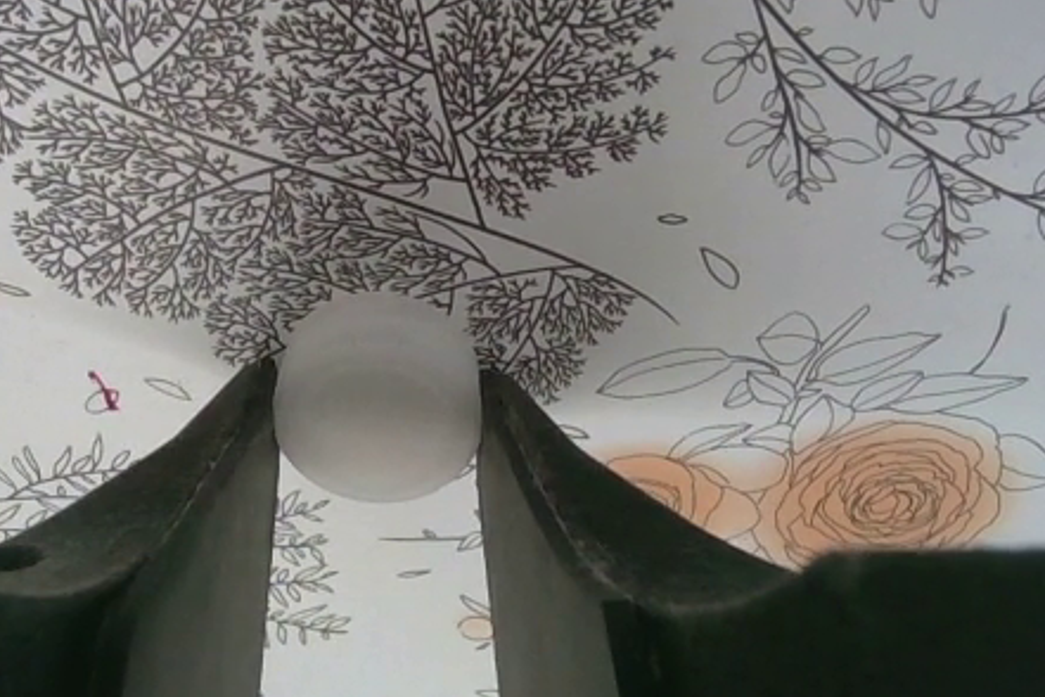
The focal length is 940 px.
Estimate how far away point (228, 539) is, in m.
0.096
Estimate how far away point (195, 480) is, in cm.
9.6
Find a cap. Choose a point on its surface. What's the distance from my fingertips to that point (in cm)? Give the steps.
Where the fingertips would meet: at (379, 389), depth ≈ 14.9 cm
Cap: at (380, 392), depth ≈ 13.2 cm
Ahead = object depth − fingertip depth = 13.2 − 14.9 = -1.7 cm
Right of the fingertips ≈ 0.0 cm
Down from the fingertips ≈ -0.2 cm
Distance = √(ahead² + right² + down²) = √((-1.7)² + 0.0² + (-0.2)²) = 1.7 cm
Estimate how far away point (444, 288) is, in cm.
13.9
